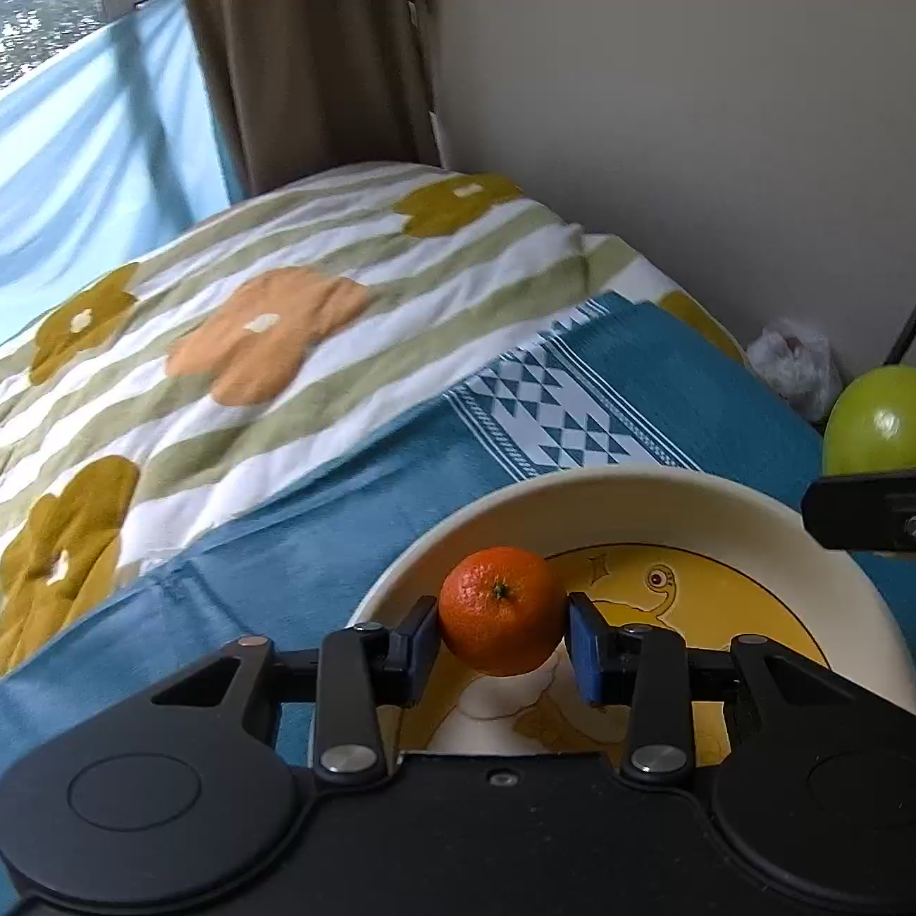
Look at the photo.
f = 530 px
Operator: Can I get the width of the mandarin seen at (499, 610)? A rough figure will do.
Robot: about 3 cm
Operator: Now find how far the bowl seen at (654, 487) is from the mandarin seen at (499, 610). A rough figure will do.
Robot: about 9 cm
